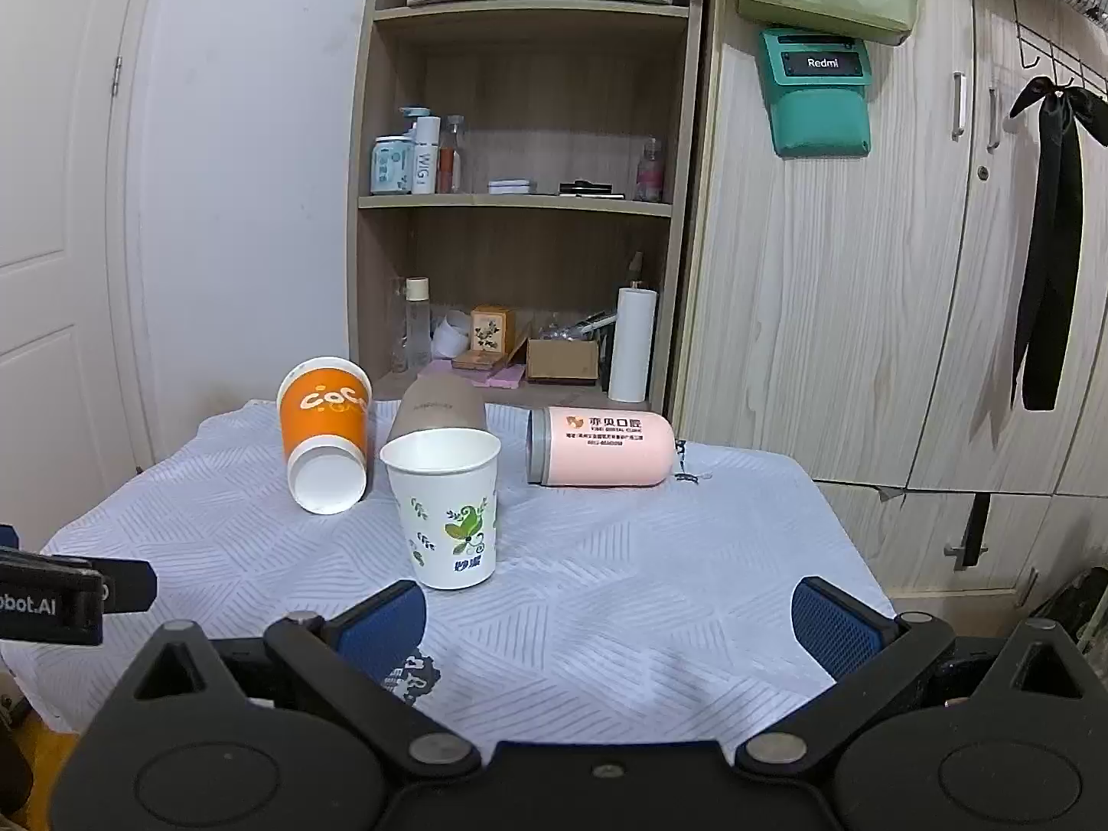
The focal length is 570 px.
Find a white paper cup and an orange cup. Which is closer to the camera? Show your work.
White paper cup: at (448, 508), depth ~ 29.5 cm
Orange cup: at (325, 394), depth ~ 40.5 cm
Compare the depths: 29.5 < 40.5
Closer to the camera: white paper cup
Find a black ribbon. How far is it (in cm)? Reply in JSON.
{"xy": [1052, 266], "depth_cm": 55.2}
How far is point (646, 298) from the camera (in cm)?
83.1
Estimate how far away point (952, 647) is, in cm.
7.7
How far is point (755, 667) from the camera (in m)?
0.281
